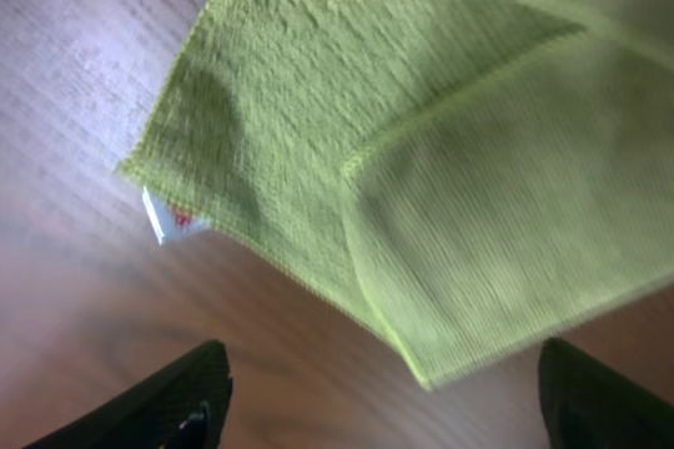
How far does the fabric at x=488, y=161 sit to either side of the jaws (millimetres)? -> 40 right
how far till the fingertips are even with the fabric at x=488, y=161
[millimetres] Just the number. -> 74
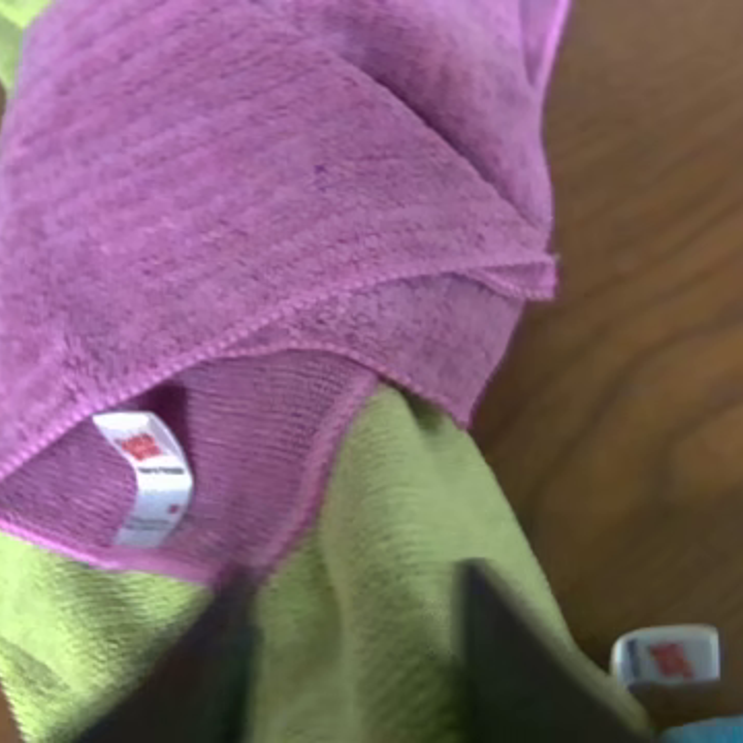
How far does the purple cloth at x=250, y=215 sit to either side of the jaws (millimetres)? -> 24 left
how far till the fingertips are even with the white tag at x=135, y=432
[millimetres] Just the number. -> 63
